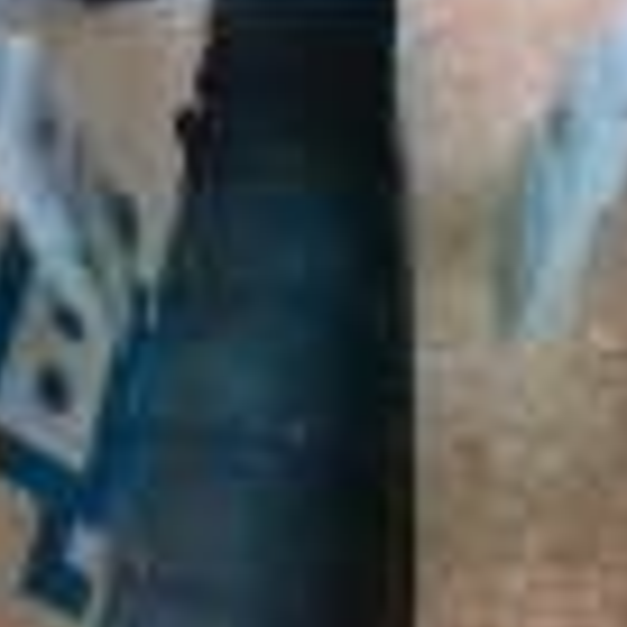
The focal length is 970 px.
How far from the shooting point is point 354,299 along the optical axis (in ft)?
0.385

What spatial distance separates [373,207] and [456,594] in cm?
14.6

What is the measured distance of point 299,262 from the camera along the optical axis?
117 mm

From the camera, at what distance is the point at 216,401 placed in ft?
0.350

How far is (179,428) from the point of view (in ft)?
0.350

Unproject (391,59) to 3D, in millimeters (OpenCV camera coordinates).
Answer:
(12, -40, 153)

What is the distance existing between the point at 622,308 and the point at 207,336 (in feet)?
0.587

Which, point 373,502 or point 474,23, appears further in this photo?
point 474,23

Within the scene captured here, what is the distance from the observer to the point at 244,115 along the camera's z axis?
0.133m

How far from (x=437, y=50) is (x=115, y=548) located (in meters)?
0.281

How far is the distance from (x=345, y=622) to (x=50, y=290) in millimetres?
115

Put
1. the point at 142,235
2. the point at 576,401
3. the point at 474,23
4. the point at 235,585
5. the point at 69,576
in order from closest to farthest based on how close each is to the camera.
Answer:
1. the point at 235,585
2. the point at 69,576
3. the point at 142,235
4. the point at 576,401
5. the point at 474,23

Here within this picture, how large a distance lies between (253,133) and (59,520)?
0.088 m

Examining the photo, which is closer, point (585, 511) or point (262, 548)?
point (262, 548)

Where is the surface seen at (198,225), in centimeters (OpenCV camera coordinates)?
(-1.5, -1.1, 12.4)

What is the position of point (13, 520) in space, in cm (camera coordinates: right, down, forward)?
(-5.2, 3.6, 17.1)

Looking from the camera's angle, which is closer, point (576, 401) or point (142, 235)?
point (142, 235)

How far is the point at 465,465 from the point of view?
26.2 centimetres

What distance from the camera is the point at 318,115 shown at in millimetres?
132

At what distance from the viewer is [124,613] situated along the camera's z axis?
0.099 m

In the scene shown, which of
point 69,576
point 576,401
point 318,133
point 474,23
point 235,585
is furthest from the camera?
point 474,23

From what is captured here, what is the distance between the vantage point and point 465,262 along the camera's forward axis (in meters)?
0.296
